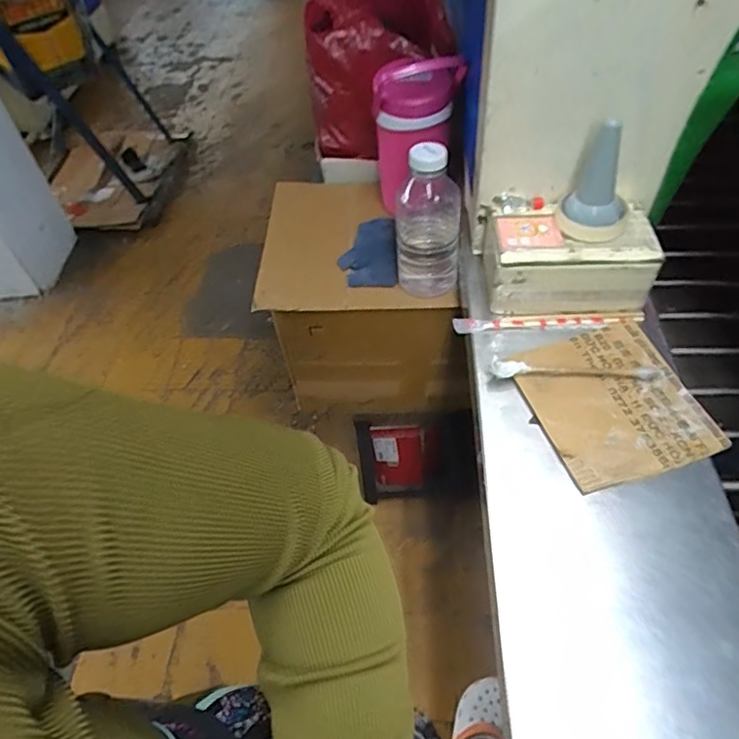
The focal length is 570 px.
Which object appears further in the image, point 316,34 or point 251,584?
point 316,34

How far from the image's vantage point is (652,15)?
594 millimetres

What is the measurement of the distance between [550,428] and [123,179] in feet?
8.171

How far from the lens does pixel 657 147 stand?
27.55 inches

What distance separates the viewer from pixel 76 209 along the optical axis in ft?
7.766

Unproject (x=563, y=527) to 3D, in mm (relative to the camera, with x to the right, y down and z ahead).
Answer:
(195, 159, 574)

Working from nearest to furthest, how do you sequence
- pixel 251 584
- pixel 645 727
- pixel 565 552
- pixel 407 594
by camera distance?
1. pixel 251 584
2. pixel 645 727
3. pixel 565 552
4. pixel 407 594

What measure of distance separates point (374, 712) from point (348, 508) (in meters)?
0.095

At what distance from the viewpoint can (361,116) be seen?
107.2 centimetres

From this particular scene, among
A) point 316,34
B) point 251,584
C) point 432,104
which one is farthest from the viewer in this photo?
point 316,34

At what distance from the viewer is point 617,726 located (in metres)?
0.465

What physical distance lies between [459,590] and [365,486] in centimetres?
34.0

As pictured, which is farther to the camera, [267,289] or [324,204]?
[324,204]

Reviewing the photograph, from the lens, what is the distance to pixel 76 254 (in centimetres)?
233.2

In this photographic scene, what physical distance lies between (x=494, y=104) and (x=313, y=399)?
0.628m

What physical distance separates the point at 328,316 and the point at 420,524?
71.5cm

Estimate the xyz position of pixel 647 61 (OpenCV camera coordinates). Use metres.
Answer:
(0.306, -0.339, 0.631)

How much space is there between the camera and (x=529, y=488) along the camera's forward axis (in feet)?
1.967

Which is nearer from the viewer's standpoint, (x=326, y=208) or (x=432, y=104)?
(x=432, y=104)

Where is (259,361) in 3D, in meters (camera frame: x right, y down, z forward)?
(-0.361, -0.027, 1.871)

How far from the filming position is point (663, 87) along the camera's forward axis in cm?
64.8

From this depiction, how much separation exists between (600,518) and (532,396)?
15.4 centimetres

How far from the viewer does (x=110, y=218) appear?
2.466 metres
